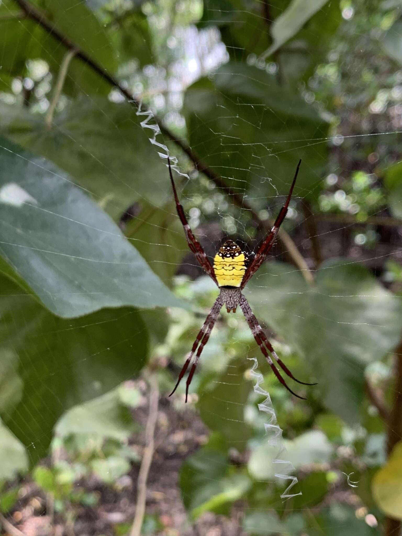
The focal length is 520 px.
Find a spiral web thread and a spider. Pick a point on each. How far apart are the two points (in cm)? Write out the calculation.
Spiral web thread: at (274, 432), depth ≈ 14.1 cm
Spider: at (232, 288), depth ≈ 13.6 cm
Offset in the image plane ≈ 4.1 cm
Depth offset = 14.1 - 13.6 = 0.5 cm
Straight-line distance = √(offset in the image plane² + depth offset²) = √(4.1² + 0.5²) = 4.1 cm
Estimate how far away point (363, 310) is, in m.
0.103
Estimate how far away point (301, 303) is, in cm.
10.4
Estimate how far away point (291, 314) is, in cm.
10.3
